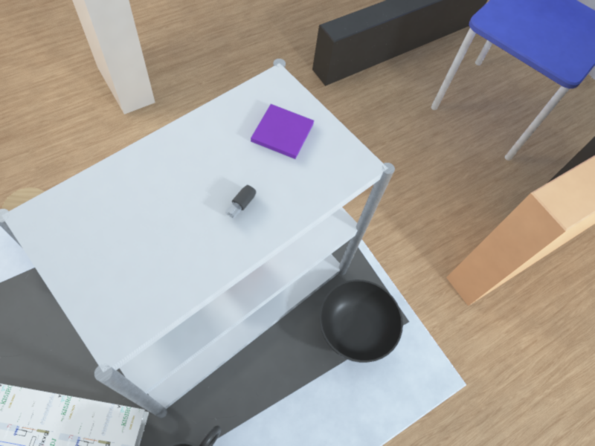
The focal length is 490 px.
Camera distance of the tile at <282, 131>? 0.603m.
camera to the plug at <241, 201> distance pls 0.546m.
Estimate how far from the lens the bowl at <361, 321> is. 0.861m.
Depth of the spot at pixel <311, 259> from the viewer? 0.714m.
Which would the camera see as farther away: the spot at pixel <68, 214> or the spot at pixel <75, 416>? The spot at pixel <75, 416>.
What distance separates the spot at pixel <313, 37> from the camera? 2.281m.
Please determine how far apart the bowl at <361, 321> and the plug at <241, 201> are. 0.412m.
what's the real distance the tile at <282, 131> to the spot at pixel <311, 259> 0.205m.
